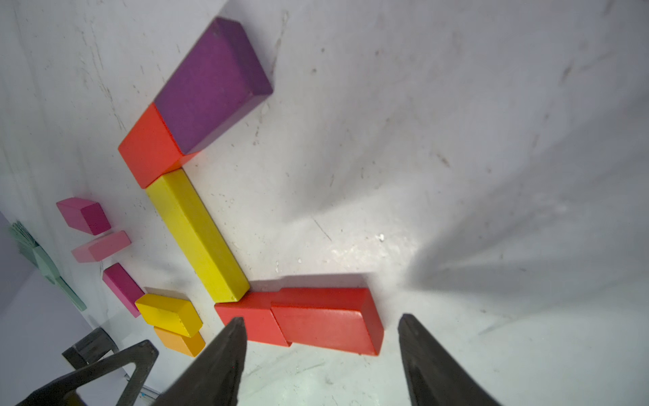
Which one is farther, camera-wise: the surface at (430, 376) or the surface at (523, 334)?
The surface at (523, 334).
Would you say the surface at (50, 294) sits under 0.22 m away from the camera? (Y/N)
N.
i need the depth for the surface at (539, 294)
0.085 m.
